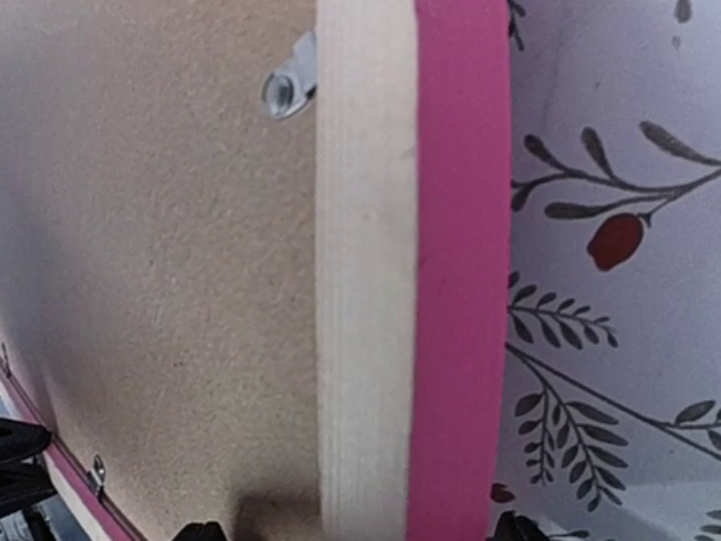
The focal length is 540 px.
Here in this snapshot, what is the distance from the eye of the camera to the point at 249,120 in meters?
0.083

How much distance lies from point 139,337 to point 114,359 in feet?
0.070

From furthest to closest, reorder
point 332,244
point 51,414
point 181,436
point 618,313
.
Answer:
point 51,414, point 181,436, point 618,313, point 332,244

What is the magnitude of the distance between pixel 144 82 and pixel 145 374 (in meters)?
0.066

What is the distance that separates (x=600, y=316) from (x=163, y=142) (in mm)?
89

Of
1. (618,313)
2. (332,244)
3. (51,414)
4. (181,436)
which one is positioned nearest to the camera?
(332,244)

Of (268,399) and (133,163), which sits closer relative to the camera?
(268,399)

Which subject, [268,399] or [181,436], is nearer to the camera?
[268,399]

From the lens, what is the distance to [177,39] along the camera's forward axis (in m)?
0.097

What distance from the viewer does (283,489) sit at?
8.6cm

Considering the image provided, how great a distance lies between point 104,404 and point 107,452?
1.6 centimetres

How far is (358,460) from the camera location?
6.3 cm

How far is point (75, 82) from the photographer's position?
0.461 feet

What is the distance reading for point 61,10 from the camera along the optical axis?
150 millimetres

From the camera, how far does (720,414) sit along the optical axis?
0.241 feet

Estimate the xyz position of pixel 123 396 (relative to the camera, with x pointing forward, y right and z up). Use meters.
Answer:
(0.130, -0.062, -0.033)

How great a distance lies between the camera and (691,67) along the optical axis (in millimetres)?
67

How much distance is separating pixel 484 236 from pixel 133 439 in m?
0.111

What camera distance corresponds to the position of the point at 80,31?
0.137 m

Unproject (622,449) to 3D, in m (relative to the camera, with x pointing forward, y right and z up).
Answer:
(0.087, 0.048, -0.032)

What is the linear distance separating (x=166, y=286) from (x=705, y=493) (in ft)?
0.362

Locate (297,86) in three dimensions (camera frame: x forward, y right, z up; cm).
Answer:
(7.5, -0.9, 2.6)

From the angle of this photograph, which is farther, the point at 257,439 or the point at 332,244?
the point at 257,439
